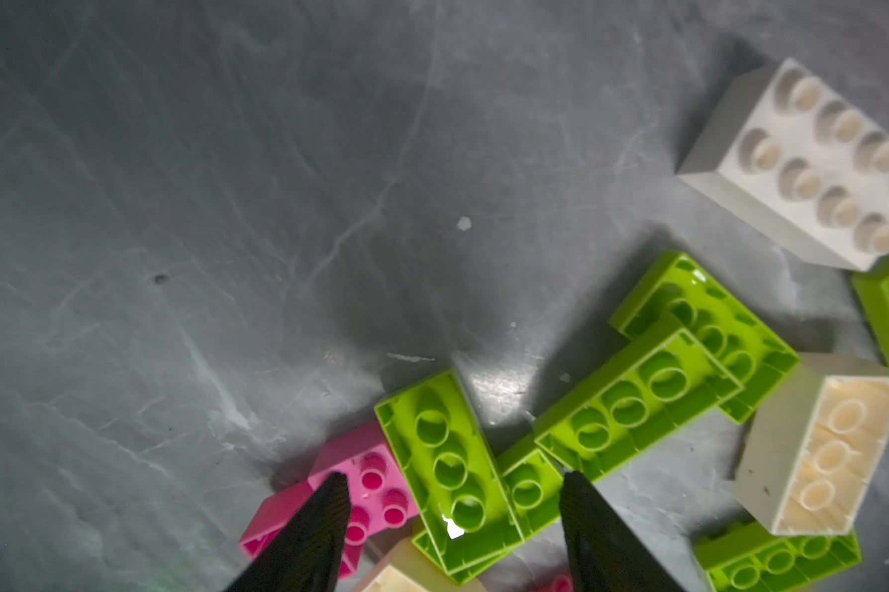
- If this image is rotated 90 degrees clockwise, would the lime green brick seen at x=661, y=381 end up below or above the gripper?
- below
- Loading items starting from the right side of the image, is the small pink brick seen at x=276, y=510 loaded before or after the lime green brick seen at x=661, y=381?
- after
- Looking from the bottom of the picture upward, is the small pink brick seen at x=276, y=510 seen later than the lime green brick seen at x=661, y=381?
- no
